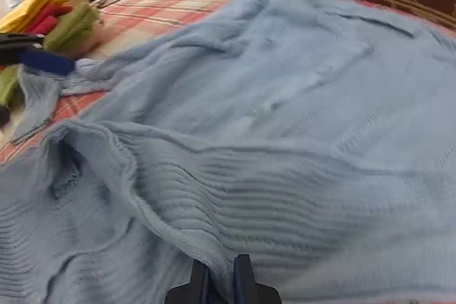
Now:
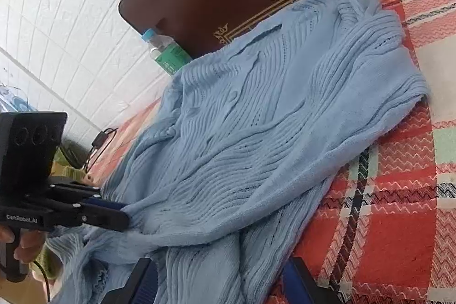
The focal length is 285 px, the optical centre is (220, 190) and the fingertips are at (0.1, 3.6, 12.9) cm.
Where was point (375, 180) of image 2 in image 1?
out of view
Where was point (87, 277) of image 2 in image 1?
[53, 158]
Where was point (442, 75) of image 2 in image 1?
out of view
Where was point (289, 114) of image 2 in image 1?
[385, 171]
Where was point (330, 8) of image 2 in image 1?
out of view
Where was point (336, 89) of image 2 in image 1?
[449, 207]
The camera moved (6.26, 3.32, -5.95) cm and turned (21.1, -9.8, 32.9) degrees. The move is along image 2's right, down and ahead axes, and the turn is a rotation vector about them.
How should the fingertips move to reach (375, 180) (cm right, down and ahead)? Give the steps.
Match in image 1: out of view, so can't triangulate
Depth by eye ≈ 12.2 cm
Right of the camera ≈ 7.4 cm
Down from the camera ≈ -0.5 cm
From the fingertips = (right, down, depth) − fingertips = (7.4, -0.5, 12.2) − (0.1, 3.6, 12.9) = (7.3, -4.1, -0.7) cm
If I closed now, would that point be between the fingertips? no
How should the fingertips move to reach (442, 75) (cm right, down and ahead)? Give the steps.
Match in image 1: out of view, so can't triangulate
Depth by eye ≈ 11.5 cm
Right of the camera ≈ 12.7 cm
Down from the camera ≈ -6.6 cm
From the fingertips = (right, down, depth) − fingertips = (12.7, -6.6, 11.5) − (0.1, 3.6, 12.9) = (12.6, -10.2, -1.4) cm
If I closed now, would that point be between the fingertips? no
